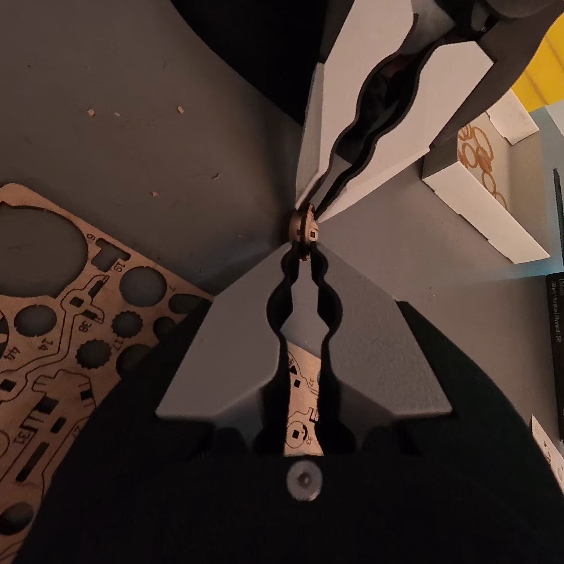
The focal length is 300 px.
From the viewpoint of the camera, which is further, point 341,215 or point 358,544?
point 341,215

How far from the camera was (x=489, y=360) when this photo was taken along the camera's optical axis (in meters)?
0.250

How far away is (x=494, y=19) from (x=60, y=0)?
18.1 centimetres

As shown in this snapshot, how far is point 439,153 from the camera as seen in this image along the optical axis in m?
0.236

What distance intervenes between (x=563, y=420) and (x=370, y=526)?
391 mm

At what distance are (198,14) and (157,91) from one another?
0.164 ft

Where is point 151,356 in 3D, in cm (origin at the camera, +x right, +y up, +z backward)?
(-3.2, -1.9, -8.2)

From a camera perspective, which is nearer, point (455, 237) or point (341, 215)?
point (341, 215)

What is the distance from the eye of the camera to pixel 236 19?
0.155m

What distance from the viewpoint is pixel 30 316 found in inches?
4.29

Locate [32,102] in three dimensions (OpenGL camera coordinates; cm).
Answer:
(-9.2, 6.8, -11.9)

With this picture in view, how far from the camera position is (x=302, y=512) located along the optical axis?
0.048 m

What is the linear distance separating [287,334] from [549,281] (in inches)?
15.18

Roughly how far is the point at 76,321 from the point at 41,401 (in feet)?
0.084

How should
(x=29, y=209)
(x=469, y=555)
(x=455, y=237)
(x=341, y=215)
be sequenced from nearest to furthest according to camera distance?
(x=469, y=555) → (x=29, y=209) → (x=341, y=215) → (x=455, y=237)

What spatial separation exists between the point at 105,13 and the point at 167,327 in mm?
143

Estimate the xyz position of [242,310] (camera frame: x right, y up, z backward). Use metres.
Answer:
(-0.011, -0.008, -0.094)

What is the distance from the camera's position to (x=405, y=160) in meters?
0.137

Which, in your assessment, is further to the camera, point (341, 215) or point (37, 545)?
point (341, 215)

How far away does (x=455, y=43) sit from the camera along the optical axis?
0.378 ft

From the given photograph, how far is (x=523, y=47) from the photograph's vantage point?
115 millimetres

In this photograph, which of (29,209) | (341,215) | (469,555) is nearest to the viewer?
(469,555)

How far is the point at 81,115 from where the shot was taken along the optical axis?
0.127 meters
